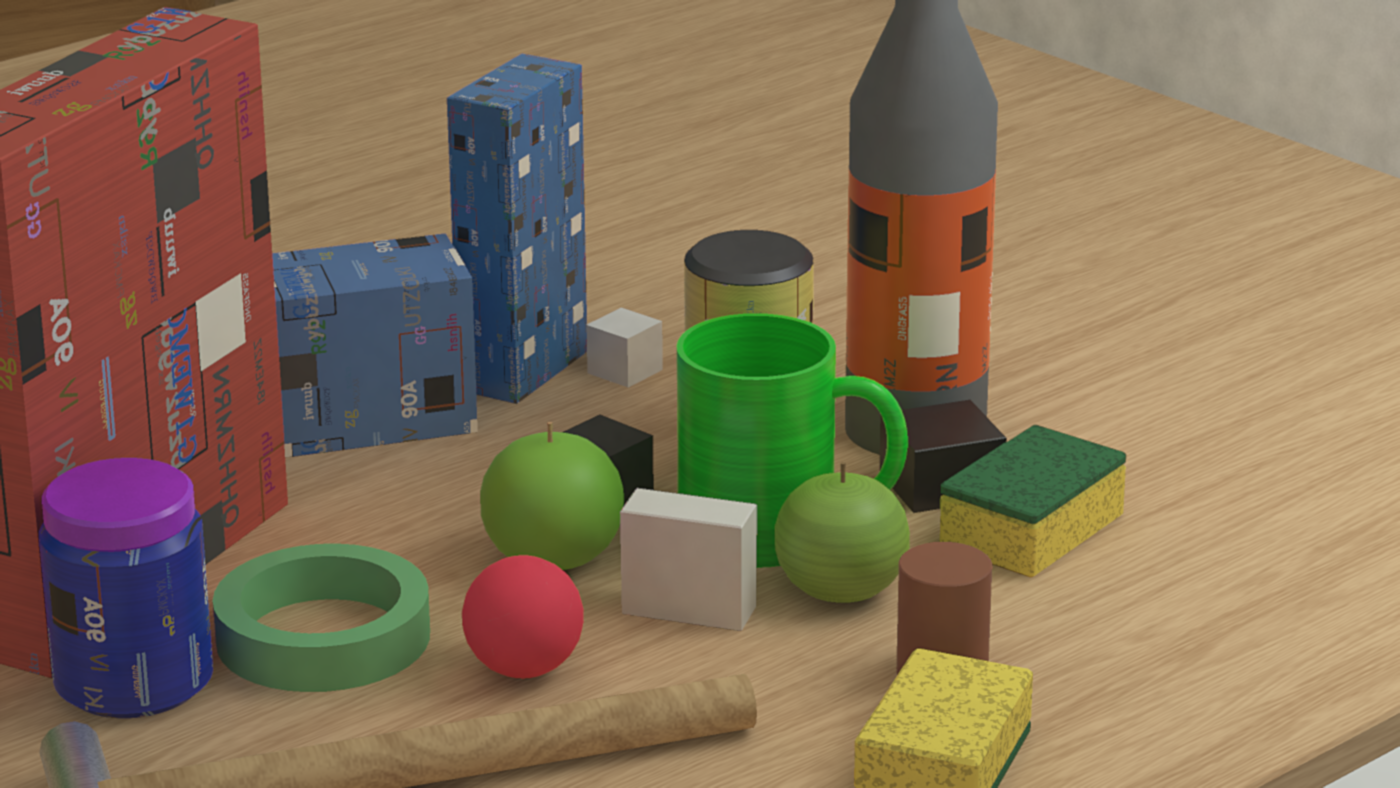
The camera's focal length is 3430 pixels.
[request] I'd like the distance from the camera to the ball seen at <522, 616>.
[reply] approx. 1.57 meters
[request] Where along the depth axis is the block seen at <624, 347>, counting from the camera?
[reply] approx. 1.88 meters
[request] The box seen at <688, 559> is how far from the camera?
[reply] approx. 1.63 meters
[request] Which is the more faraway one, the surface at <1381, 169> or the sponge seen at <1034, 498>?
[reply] the surface at <1381, 169>
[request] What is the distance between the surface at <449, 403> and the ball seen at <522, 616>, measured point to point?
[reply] approx. 0.28 meters
